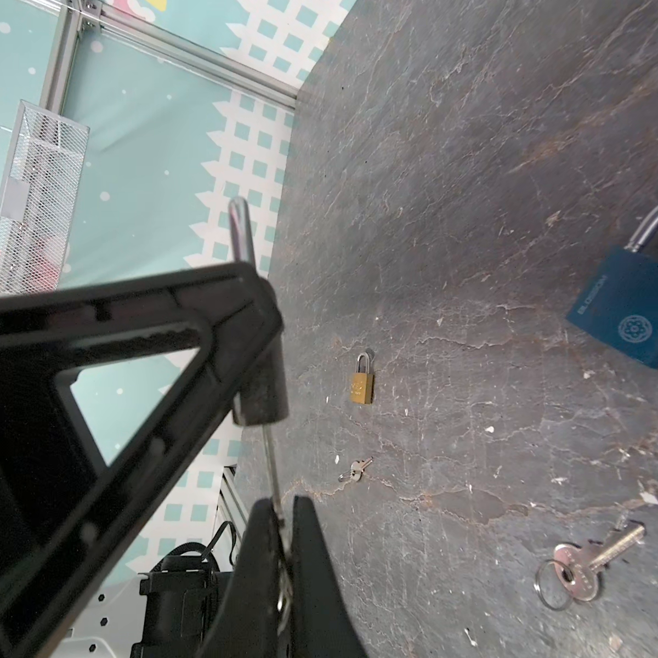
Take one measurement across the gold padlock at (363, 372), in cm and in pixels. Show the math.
Actual size: about 4.6 cm
Edges: (360, 403), (365, 352)
Size in pixels = sqrt((365 - 360)^2 + (403 - 352)^2) = 51 px
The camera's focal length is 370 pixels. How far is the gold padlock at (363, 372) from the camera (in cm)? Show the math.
Distance = focal length * actual size / size in pixels = 370 * 4.6 / 51 = 33.4 cm
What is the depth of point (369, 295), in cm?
35.1
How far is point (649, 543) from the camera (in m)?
0.139
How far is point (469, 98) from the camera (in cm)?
27.1
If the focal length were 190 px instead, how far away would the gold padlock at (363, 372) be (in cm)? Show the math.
Distance = focal length * actual size / size in pixels = 190 * 4.6 / 51 = 17.1 cm
